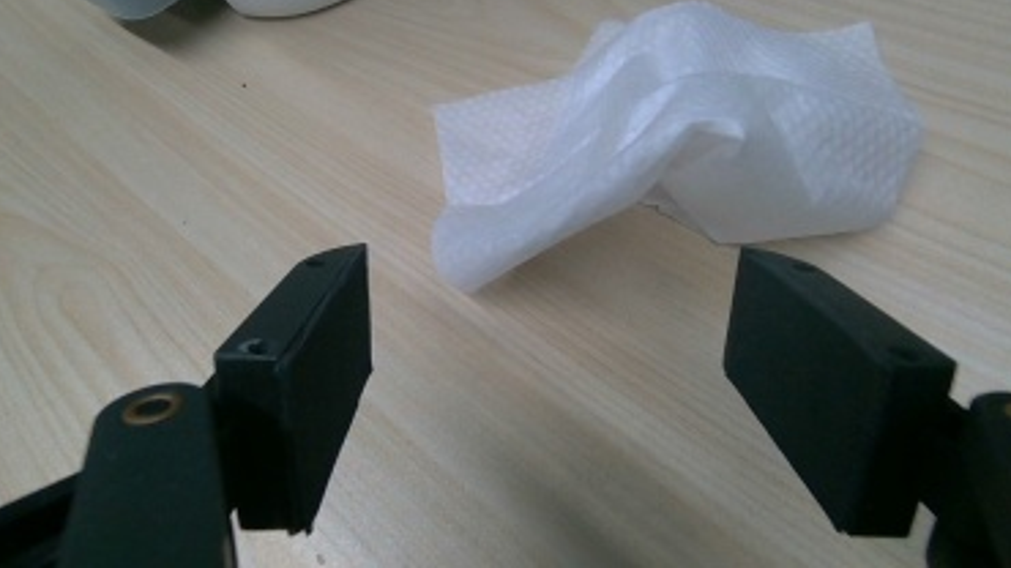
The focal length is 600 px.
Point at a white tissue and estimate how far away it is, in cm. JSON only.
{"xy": [739, 124], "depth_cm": 10.9}
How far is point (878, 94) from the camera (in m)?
0.17
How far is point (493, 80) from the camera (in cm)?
20.0
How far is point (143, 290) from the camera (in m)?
0.18
